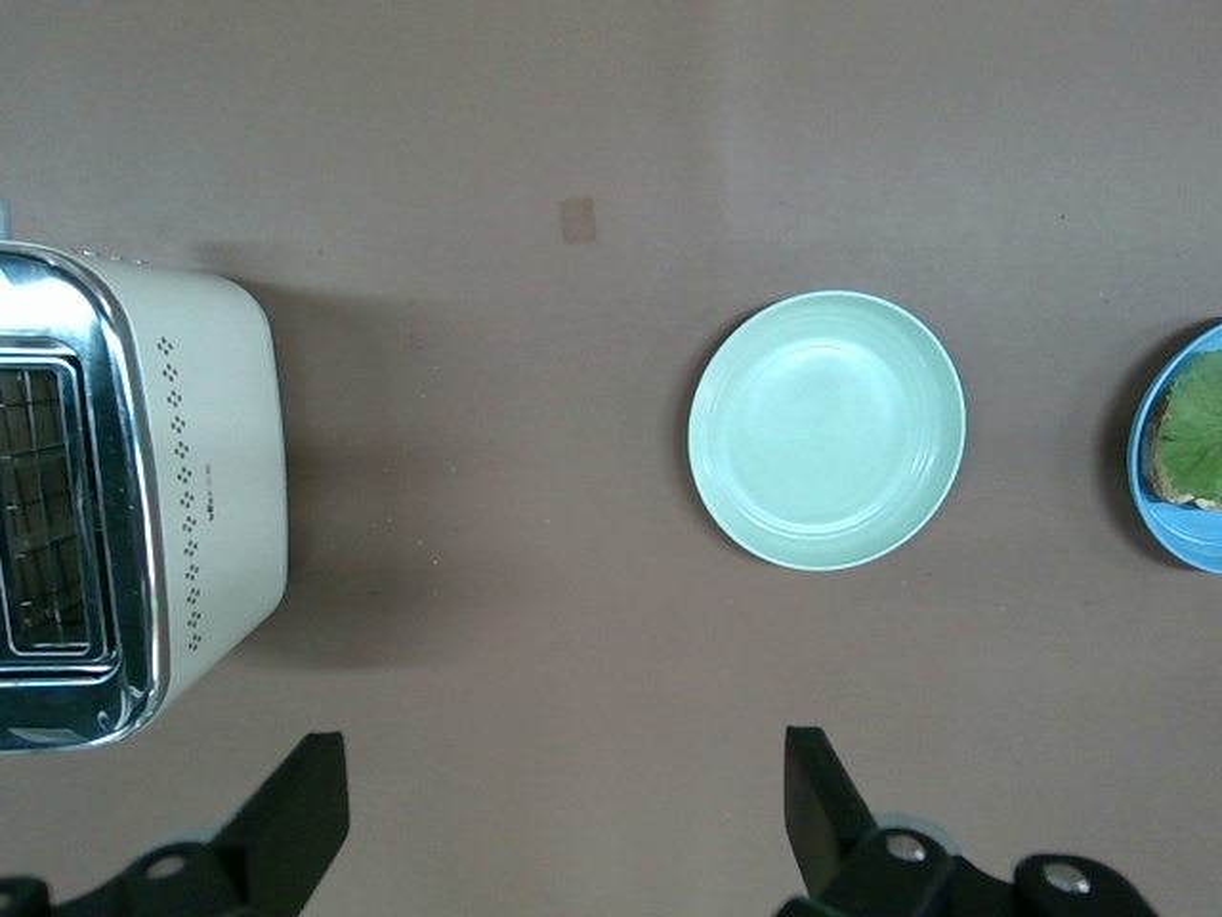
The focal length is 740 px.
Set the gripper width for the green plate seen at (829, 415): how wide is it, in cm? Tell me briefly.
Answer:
Maybe 20 cm.
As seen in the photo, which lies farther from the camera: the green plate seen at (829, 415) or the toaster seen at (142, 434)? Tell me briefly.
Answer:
The green plate is further.
